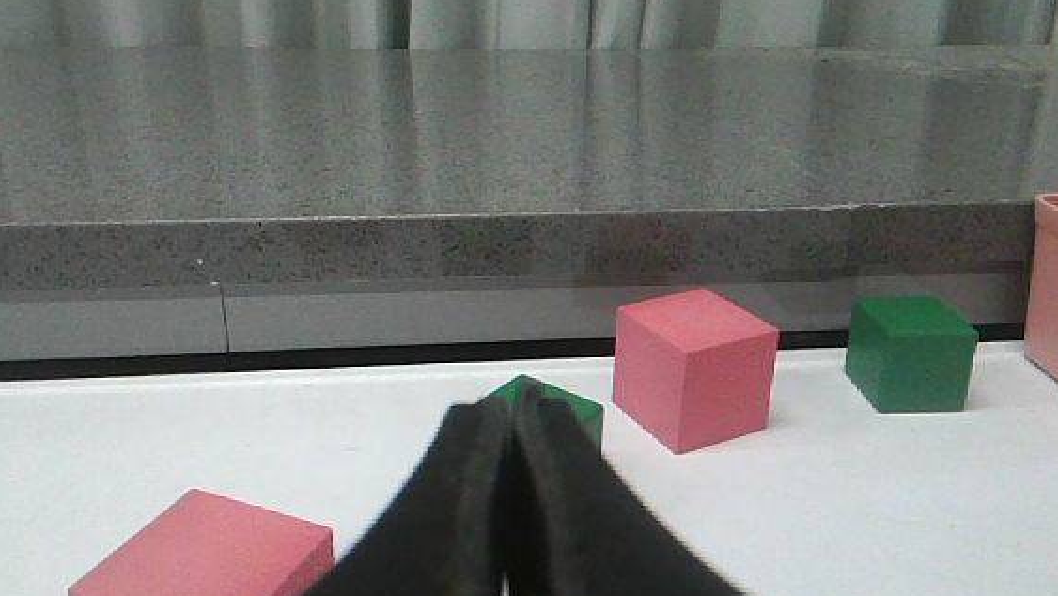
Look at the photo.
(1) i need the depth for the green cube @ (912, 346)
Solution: Roughly 19.4 in.
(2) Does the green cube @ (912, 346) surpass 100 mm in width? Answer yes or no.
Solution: No.
